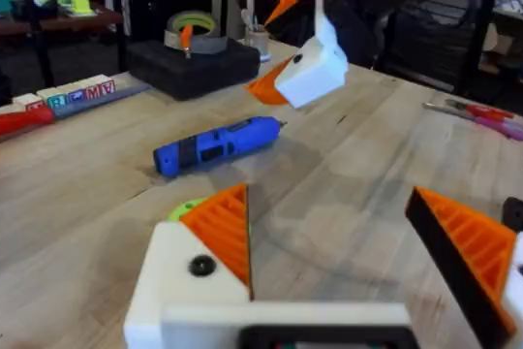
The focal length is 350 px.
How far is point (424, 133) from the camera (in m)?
0.66
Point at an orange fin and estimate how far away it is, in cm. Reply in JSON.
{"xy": [261, 87], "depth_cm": 33.4}
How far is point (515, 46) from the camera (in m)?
1.60
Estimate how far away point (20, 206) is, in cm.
38.7
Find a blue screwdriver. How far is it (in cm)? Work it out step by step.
Position in the image: (226, 142)
Endpoints: (215, 129), (224, 158)
Span in the image = √((224 - 215)² + (158 - 129)²) = 30 px
Real span ≈ 4.2 cm
Depth = focal length · real span / span in the image = 350 · 4.2 / 30 = 49.0 cm
